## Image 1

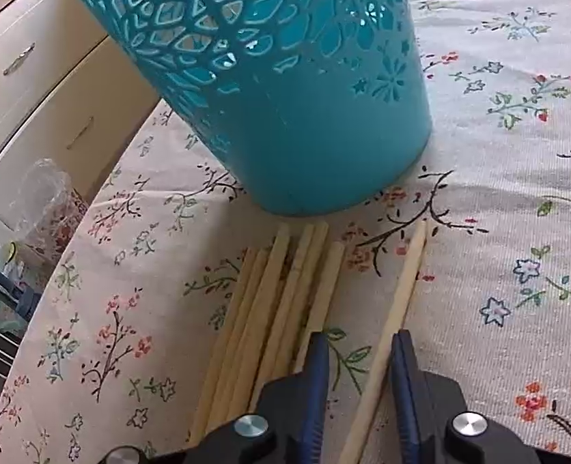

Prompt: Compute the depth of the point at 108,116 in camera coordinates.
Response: Approx. 133.0 cm.

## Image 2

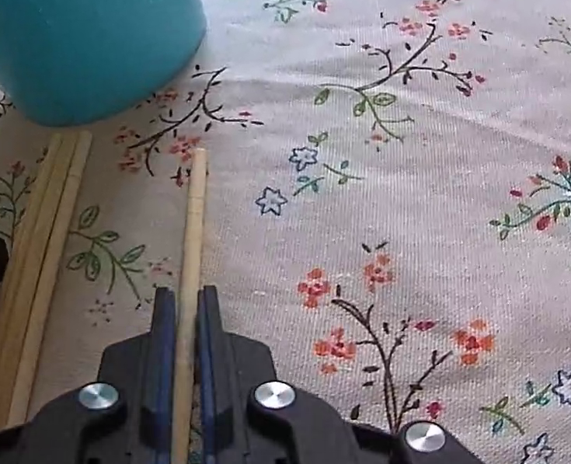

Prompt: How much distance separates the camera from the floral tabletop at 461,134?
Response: Approx. 14.6 cm.

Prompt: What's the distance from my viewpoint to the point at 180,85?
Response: Approx. 18.0 cm.

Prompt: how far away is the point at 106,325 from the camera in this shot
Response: Approx. 13.2 cm.

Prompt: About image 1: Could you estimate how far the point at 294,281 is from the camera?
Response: Approx. 16.3 cm.

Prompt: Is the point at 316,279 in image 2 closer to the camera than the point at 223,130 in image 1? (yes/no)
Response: Yes.

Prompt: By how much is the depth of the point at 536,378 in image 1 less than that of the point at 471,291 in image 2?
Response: 2.3 cm.

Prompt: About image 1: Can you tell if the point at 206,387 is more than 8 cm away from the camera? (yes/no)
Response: Yes.

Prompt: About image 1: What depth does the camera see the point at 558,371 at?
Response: Approx. 9.5 cm.

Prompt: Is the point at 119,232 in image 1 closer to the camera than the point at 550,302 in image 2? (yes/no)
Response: No.

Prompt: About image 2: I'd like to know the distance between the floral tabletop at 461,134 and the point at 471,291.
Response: Approx. 5.3 cm.

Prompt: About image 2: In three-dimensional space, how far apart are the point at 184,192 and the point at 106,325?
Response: Approx. 5.0 cm.

